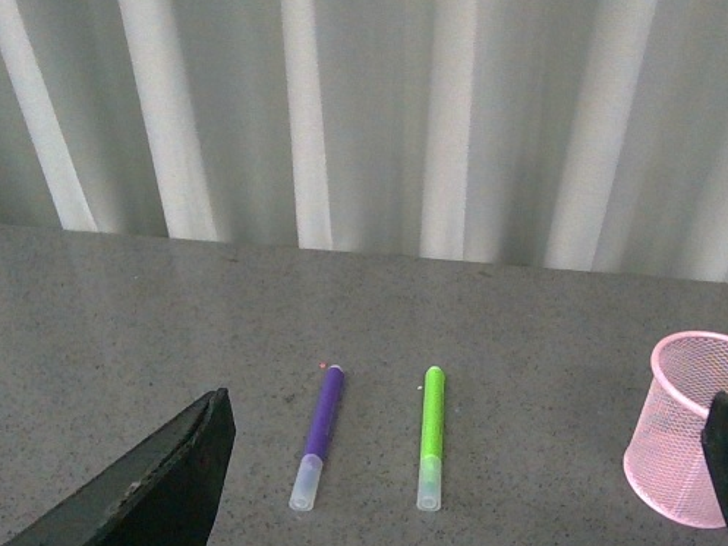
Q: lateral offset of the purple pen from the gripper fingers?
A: 7.5 centimeters left
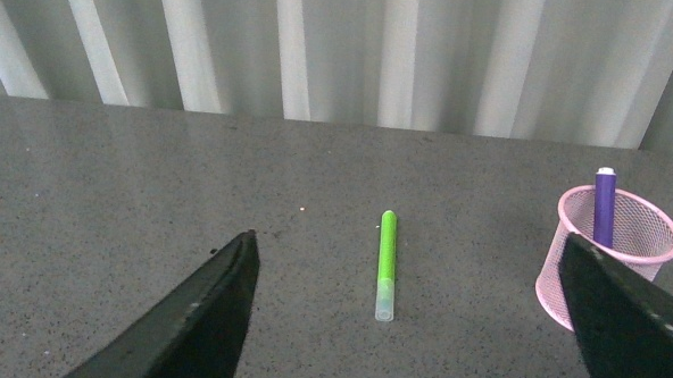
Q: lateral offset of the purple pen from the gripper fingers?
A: 19.4 centimeters right
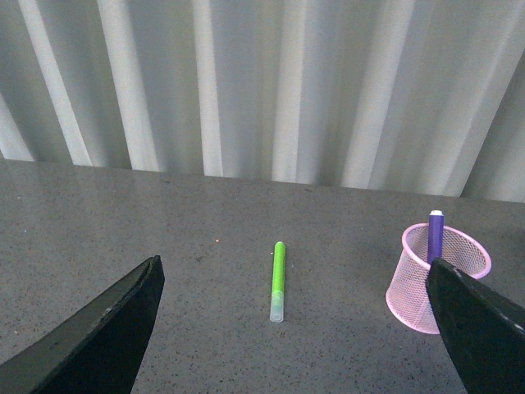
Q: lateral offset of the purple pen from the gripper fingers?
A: 19.4 centimeters right
